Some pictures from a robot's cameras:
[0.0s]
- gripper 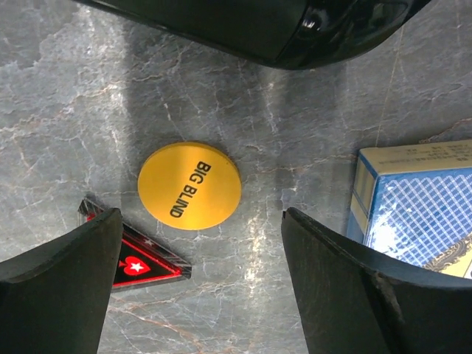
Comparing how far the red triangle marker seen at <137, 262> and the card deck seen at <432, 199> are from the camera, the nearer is the card deck.
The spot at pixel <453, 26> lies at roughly 116mm from the camera.
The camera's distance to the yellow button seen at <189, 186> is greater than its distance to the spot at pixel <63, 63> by 30mm.
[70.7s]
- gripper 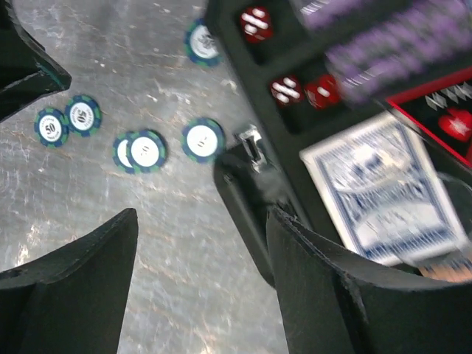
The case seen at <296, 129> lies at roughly 223mm from the camera.
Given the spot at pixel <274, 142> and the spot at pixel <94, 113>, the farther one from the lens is the spot at pixel <94, 113>.
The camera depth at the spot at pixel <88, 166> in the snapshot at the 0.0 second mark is 140mm.
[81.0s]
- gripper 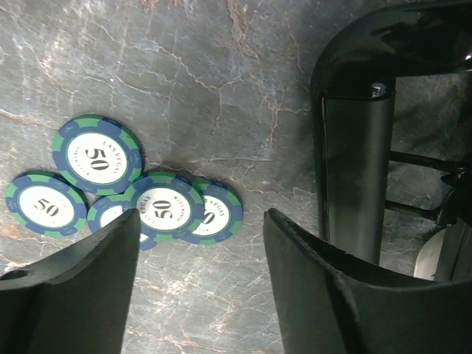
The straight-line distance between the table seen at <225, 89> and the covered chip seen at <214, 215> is 63mm.
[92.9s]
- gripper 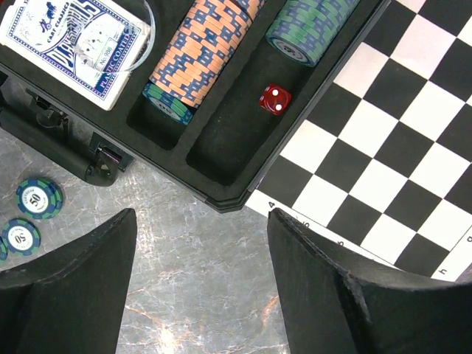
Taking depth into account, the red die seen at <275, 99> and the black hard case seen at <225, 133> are 47mm apart.
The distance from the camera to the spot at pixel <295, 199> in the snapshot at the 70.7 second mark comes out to 226mm.
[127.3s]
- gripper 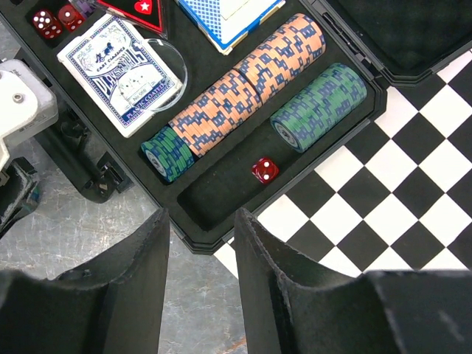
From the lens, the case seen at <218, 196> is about 290mm away.
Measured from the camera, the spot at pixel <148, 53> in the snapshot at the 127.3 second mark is 254mm away.
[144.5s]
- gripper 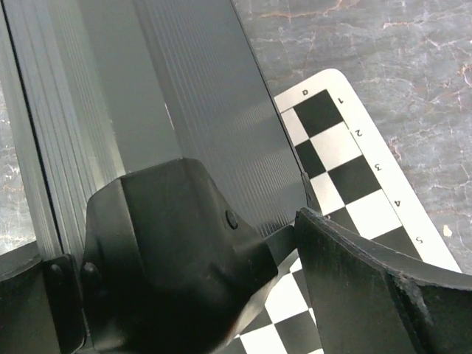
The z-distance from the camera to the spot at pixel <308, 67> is 335mm.
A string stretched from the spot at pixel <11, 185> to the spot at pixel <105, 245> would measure 393mm.
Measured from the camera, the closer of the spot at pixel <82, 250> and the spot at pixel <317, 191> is the spot at pixel <82, 250>.
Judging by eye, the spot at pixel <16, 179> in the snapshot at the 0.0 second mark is 141mm from the camera.
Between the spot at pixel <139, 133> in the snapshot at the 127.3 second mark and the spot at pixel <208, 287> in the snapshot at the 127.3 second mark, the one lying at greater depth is the spot at pixel <208, 287> in the snapshot at the 127.3 second mark.
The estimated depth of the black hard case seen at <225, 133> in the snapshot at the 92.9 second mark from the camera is 254mm.
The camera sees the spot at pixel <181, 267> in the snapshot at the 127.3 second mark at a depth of 319mm.
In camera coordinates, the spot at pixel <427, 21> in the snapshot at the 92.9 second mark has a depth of 267mm.
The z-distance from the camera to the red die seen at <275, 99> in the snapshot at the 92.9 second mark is 232mm.
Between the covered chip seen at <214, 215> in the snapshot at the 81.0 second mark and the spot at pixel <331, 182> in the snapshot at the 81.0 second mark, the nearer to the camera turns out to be the spot at pixel <331, 182> in the snapshot at the 81.0 second mark.
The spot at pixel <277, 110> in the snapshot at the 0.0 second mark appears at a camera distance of 130mm.
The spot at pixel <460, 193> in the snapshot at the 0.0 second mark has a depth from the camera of 132mm.
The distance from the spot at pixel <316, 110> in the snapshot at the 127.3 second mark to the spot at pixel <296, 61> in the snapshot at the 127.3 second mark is 42mm.
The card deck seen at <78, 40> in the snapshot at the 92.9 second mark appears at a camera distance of 204mm.
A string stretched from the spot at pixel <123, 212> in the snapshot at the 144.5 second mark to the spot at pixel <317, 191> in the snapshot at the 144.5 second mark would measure 257mm.
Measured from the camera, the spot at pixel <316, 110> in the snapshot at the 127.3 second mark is 253mm away.
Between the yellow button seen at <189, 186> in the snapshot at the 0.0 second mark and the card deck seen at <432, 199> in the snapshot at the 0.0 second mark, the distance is 99mm.
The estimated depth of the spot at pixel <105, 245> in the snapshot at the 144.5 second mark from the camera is 91mm.
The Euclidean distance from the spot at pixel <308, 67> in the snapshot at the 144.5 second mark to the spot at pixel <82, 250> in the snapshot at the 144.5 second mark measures 300mm.
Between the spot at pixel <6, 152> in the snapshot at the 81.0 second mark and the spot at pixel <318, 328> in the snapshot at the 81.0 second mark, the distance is 144mm.
